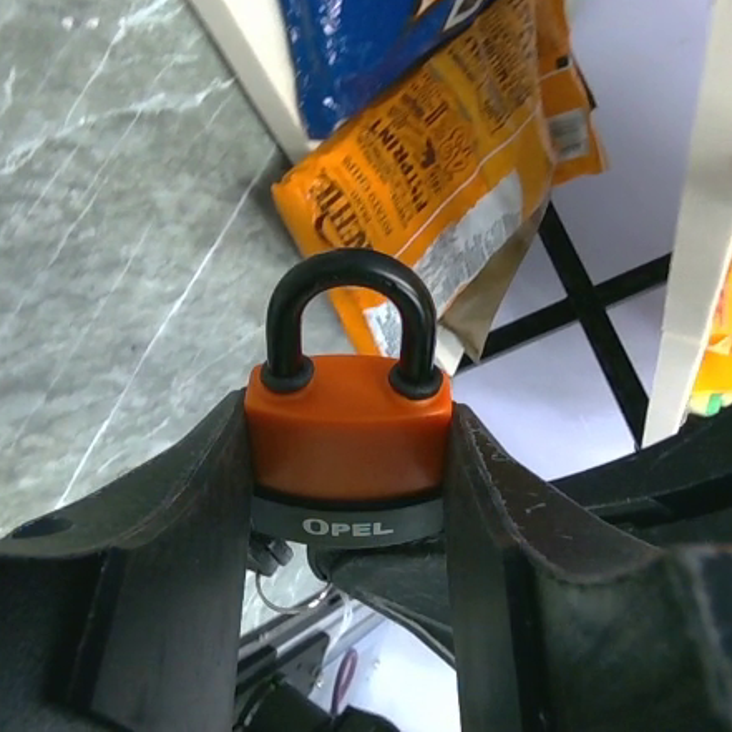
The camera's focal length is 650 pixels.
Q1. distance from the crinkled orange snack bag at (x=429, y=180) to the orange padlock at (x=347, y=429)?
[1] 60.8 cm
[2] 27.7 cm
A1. [2]

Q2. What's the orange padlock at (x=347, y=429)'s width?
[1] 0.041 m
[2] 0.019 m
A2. [1]

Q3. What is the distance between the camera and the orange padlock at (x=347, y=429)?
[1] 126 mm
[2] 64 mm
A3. [1]

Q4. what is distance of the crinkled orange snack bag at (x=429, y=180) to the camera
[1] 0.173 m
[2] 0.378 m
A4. [2]

